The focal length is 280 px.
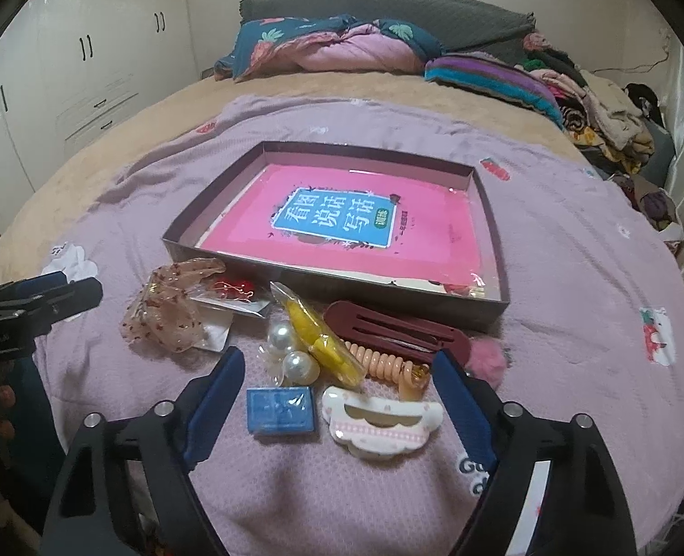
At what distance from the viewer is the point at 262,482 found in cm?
13.9

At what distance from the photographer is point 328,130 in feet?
1.475

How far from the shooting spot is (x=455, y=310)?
194mm

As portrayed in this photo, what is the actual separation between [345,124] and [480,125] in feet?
1.161

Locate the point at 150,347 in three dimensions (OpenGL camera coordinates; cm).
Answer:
(-16.5, -6.0, -19.4)

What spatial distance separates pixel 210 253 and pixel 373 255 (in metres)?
0.145

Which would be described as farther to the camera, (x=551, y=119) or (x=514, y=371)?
(x=551, y=119)

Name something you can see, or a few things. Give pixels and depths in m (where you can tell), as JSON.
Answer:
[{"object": "blue block", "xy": [281, 410], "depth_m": 0.155}, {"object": "pink pompom", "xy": [487, 358], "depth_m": 0.163}, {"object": "maroon clip", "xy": [396, 331], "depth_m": 0.199}, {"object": "coil hair tie", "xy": [387, 362]}]

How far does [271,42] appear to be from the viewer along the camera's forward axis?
2.922 feet

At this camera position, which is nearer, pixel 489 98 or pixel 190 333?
pixel 190 333

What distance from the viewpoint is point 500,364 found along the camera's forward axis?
160 millimetres

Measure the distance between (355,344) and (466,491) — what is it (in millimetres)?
135

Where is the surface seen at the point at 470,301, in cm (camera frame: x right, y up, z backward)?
(9.1, -1.7, -18.4)

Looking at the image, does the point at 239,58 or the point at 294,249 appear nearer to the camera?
the point at 294,249

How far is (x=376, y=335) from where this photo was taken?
19.7 cm

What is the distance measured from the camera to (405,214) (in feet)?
0.973

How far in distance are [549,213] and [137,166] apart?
672mm

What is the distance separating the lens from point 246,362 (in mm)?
193
